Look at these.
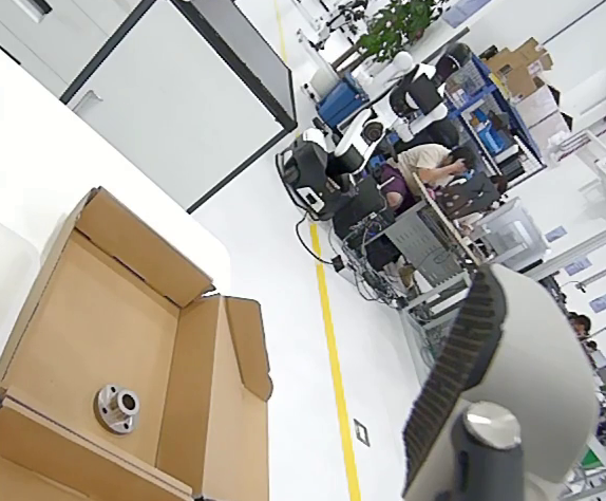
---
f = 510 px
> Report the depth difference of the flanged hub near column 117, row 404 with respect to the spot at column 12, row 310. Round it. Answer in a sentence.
The flanged hub near column 117, row 404 is more remote from the camera than the spot at column 12, row 310 by 0.13m.
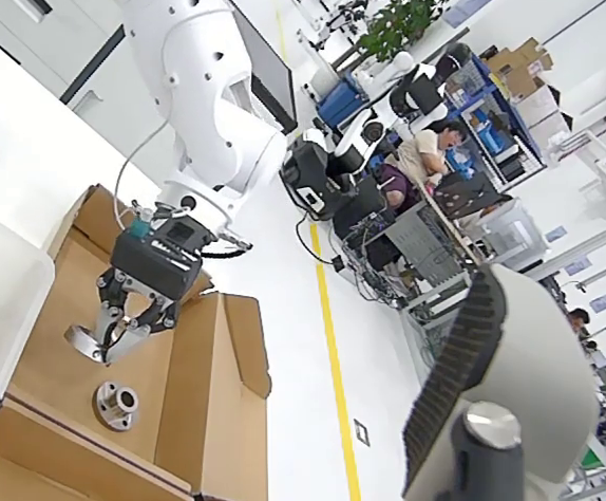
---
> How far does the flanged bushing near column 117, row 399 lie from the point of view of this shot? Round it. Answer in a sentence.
The flanged bushing near column 117, row 399 sits 0.51m from the camera.
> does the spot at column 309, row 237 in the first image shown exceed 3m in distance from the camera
Yes
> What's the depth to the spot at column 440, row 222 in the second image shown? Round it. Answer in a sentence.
The z-distance from the camera to the spot at column 440, row 222 in the second image shown is 4.40m.
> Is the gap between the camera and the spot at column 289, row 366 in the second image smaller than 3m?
Yes
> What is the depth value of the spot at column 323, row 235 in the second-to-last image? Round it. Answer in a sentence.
The spot at column 323, row 235 in the second-to-last image sits 3.90m from the camera.
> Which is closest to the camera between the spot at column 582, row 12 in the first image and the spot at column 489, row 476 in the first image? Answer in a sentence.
In the comparison between the spot at column 582, row 12 in the first image and the spot at column 489, row 476 in the first image, the closer to the camera is the spot at column 489, row 476 in the first image.
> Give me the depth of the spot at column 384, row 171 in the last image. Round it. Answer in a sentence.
The estimated depth of the spot at column 384, row 171 in the last image from the camera is 4.61m.
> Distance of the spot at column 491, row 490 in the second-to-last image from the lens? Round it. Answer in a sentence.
The camera depth at the spot at column 491, row 490 in the second-to-last image is 0.07m.
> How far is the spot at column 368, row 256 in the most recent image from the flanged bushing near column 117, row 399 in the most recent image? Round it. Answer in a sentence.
The vector from the spot at column 368, row 256 in the most recent image to the flanged bushing near column 117, row 399 in the most recent image has a length of 3.99m.
